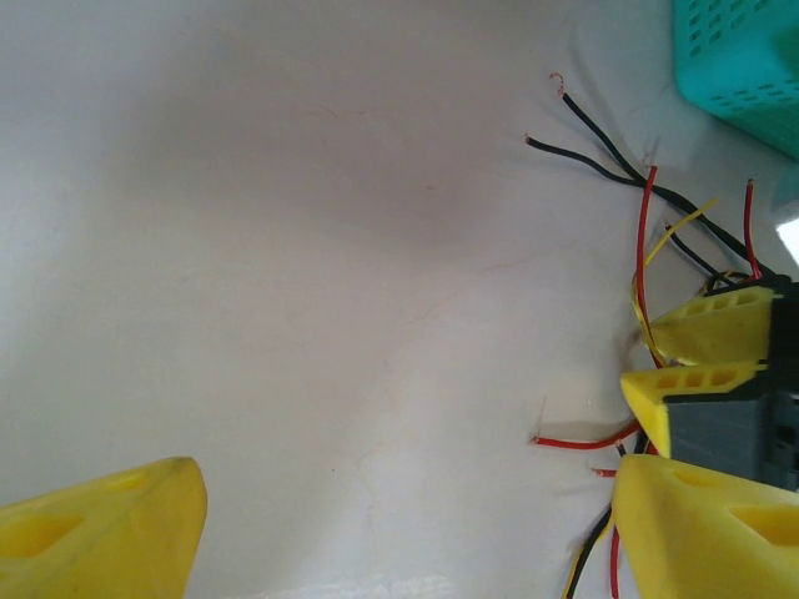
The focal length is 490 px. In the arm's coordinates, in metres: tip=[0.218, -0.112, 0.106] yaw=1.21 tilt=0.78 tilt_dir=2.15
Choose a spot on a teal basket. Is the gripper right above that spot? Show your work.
Teal basket: pixel (737, 46)
Going straight down, the gripper lands at: (276, 433)
Gap right in the picture ≈ 0.235 m
Gap up in the picture ≈ 0.197 m
Picture right, in the arm's axes = (cos(yaw), sin(yaw)) = (cos(1.21), sin(1.21)) = (0.353, 0.936)
Picture up, in the arm's axes = (-sin(yaw), cos(yaw)) = (-0.936, 0.353)
Move = gap right × picture right + gap up × picture up = 0.235 × (0.353, 0.936) + 0.197 × (-0.936, 0.353) = (-0.101, 0.290) m
Goal = tip + move = (0.218, -0.112) + (-0.101, 0.290) = (0.117, 0.178) m
Length of the move = √((-0.101)² + 0.290²) = 0.307 m
Lined up (within 0.02 m)? 0.307 ≥ 0.02, so no
